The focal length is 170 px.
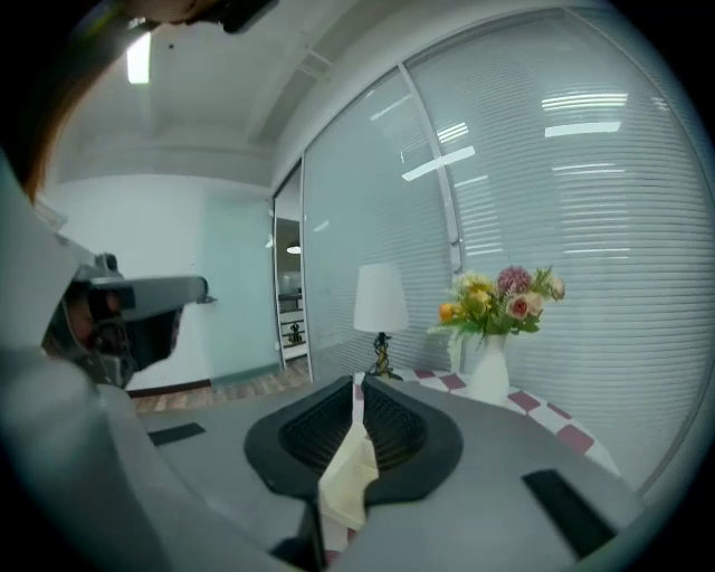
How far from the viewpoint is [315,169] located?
45.87 inches

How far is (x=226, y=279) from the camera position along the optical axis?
1.646 meters

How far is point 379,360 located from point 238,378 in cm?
210.4

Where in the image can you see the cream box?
(348, 479)

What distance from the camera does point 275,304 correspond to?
6.781 ft

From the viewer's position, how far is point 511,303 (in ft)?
0.744

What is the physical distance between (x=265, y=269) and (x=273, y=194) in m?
1.022

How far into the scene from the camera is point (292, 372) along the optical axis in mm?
2098

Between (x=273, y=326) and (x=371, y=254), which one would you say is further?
(x=273, y=326)

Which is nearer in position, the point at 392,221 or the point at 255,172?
the point at 392,221

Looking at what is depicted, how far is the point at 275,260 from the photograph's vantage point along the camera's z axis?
6.786 feet

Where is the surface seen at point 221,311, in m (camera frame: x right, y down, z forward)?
(-1.518, 0.225, 1.596)

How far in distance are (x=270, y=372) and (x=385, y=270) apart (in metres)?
2.266

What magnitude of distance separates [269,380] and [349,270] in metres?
1.867

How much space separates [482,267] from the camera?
1.520 ft

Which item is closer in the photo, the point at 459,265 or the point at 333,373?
the point at 459,265

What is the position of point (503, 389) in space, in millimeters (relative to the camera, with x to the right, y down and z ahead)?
(333, 224, 279)

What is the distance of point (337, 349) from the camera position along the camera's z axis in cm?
104.8
